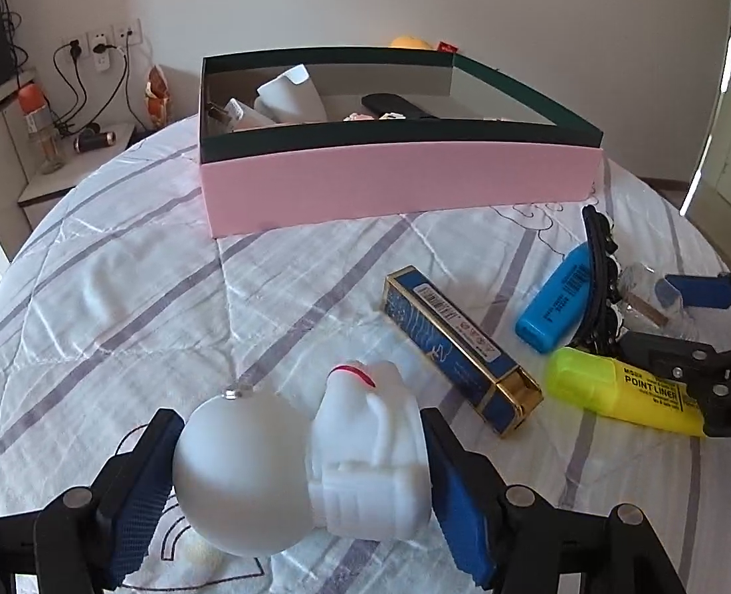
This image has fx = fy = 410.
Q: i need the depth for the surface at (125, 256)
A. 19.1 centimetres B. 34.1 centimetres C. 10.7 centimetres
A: A
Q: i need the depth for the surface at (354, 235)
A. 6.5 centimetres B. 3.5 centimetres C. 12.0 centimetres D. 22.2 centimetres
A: D
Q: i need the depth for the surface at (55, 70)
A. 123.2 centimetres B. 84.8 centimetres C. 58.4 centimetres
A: B
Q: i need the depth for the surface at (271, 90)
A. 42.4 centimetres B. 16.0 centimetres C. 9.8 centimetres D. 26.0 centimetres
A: D
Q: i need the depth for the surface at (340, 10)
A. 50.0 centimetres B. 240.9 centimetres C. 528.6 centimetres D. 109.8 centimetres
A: D
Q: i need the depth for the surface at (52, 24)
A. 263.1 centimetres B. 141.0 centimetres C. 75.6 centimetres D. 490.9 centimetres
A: C
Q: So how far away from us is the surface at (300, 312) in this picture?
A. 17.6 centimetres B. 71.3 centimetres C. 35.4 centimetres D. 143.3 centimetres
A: A
